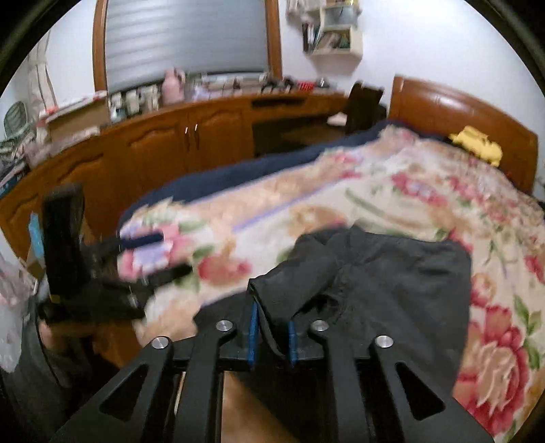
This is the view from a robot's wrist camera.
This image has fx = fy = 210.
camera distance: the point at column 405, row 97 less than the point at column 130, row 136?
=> No.
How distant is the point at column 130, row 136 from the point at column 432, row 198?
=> About 1.245 m.
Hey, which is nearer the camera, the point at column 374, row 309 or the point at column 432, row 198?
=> The point at column 374, row 309.
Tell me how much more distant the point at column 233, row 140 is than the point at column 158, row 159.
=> About 0.238 m.
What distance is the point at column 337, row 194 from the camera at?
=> About 0.484 m.
